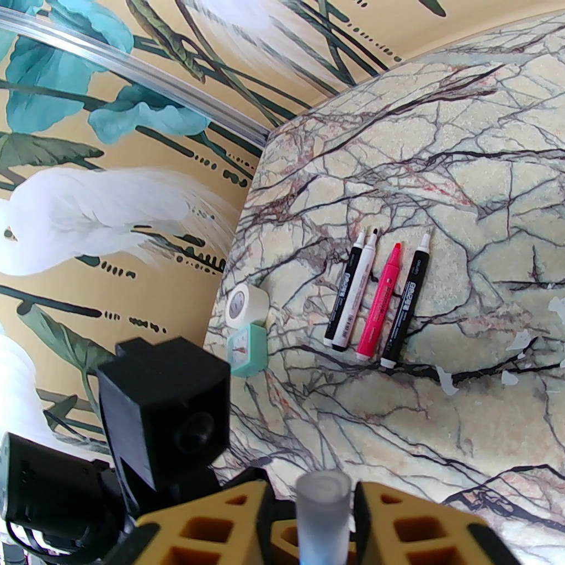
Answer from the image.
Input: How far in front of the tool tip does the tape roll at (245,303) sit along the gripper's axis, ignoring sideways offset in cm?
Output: 38.9 cm.
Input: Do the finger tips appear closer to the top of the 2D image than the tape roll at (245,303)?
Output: No.
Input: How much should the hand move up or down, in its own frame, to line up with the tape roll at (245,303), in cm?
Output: 17.3 cm down.
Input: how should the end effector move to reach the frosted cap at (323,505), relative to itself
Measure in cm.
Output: 0.0 cm left / 0.4 cm down / 0.9 cm back.
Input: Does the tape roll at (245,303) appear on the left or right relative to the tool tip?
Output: Left.
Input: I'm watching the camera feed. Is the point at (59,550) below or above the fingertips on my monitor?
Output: Below.
